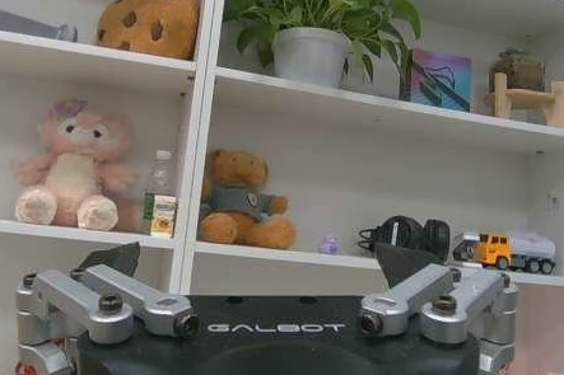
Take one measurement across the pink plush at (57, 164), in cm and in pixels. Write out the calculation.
Physical size: about 20.8 cm
Opposite edges: (18, 164), (125, 164)
Size in pixels = 125 - 18 = 107 px
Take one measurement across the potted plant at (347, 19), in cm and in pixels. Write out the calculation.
Physical size: about 41.7 cm
Opposite edges: (240, 23), (419, 17)
Size in pixels = sqrt((419 - 240)^2 + (23 - 17)^2) = 179 px
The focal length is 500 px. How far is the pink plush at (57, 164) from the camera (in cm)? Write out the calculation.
Distance = focal length * physical size / size in pixels = 500 * 20.8 / 107 = 97.2 cm
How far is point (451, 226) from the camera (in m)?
1.321
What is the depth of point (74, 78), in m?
1.103
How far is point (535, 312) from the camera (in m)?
1.302
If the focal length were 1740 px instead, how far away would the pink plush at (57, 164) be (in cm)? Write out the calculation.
Distance = focal length * physical size / size in pixels = 1740 * 20.8 / 107 = 338.2 cm
